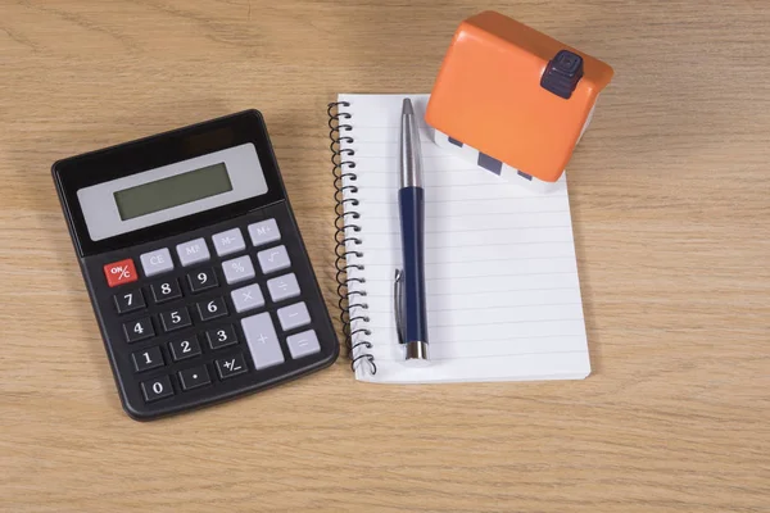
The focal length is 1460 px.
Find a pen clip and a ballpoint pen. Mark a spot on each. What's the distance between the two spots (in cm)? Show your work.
Pen clip: pixel (398, 304), depth ≈ 74.1 cm
Ballpoint pen: pixel (412, 245), depth ≈ 74.6 cm
Difference across the image ≈ 3.1 cm
Depth difference = 74.6 − 74.1 = 0.5 cm
Straight-line distance = √(difference across the image² + depth difference²) = √(3.1² + 0.5²) = 3.1 cm
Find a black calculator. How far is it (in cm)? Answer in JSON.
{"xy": [194, 264], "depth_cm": 73.7}
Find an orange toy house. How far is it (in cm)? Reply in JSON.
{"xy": [513, 99], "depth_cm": 73.5}
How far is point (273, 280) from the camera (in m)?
0.736
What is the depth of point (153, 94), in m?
0.799
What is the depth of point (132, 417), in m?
0.712
